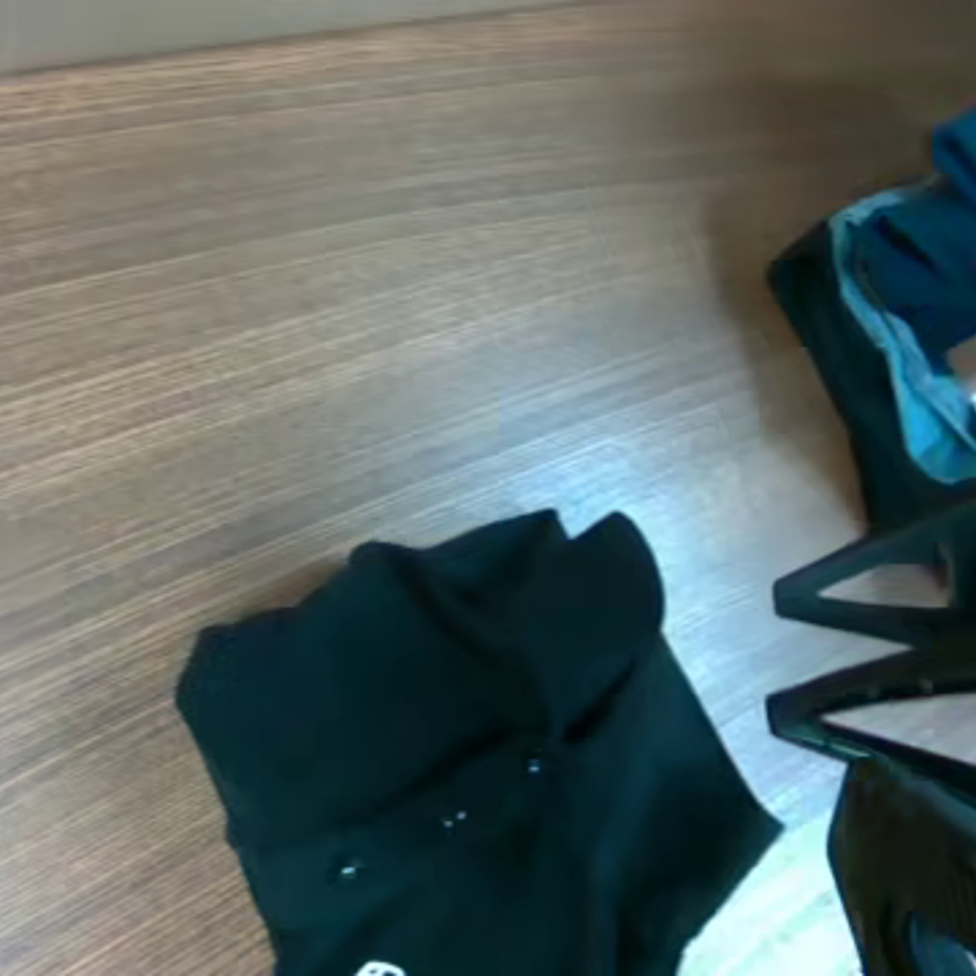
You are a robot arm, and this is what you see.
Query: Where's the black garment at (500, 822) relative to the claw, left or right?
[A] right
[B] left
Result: A
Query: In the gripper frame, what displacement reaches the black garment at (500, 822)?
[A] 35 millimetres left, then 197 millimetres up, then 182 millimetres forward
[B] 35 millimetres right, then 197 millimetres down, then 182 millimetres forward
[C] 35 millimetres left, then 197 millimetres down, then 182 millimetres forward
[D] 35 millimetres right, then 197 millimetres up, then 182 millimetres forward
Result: B
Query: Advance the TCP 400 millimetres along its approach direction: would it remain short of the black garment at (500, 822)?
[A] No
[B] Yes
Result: A
